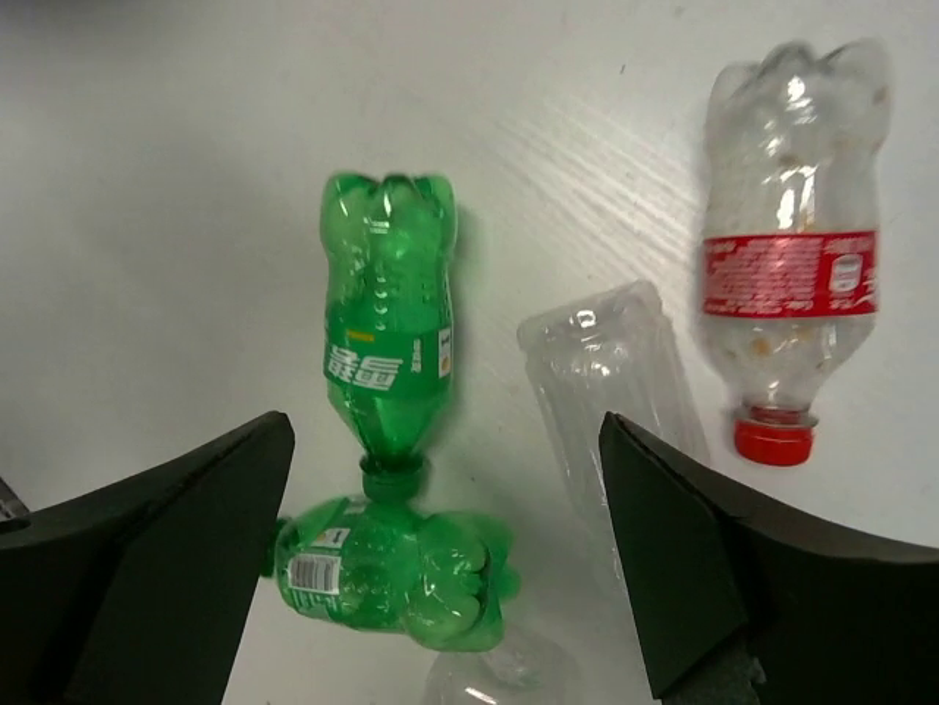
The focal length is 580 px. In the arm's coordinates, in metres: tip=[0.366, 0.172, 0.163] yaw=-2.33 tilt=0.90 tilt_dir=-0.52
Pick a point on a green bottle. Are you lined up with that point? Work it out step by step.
Green bottle: pixel (385, 316)
Going straight down, the gripper lands at: (541, 387)
Gap right in the picture ≈ -0.058 m
Gap up in the picture ≈ 0.033 m
Picture right, in the arm's axes = (cos(yaw), sin(yaw)) = (cos(-2.33), sin(-2.33)) = (-0.688, -0.725)
Picture up, in the arm's axes = (-sin(yaw), cos(yaw)) = (0.725, -0.688)
Move = gap right × picture right + gap up × picture up = -0.058 × (-0.688, -0.725) + 0.033 × (0.725, -0.688) = (0.064, 0.019) m
Target = tip + move = (0.366, 0.172) + (0.064, 0.019) = (0.430, 0.191) m
Length of the move = √(0.064² + 0.019²) = 0.067 m
Lined up (within 0.02 m)? 0.067 ≥ 0.02, so no
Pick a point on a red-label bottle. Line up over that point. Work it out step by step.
Red-label bottle: pixel (793, 250)
Going straight down, the gripper lands at: (541, 387)
Gap right in the picture ≈ 0.101 m
Gap up in the picture ≈ 0.056 m
Picture right, in the arm's axes = (cos(yaw), sin(yaw)) = (cos(-2.33), sin(-2.33)) = (-0.688, -0.725)
Picture up, in the arm's axes = (-sin(yaw), cos(yaw)) = (0.725, -0.688)
Move = gap right × picture right + gap up × picture up = 0.101 × (-0.688, -0.725) + 0.056 × (0.725, -0.688) = (-0.029, -0.112) m
Target = tip + move = (0.366, 0.172) + (-0.029, -0.112) = (0.337, 0.060) m
Length of the move = √((-0.029)² + (-0.112)²) = 0.116 m
Already lined up (within 0.02 m)? 0.116 ≥ 0.02, so no
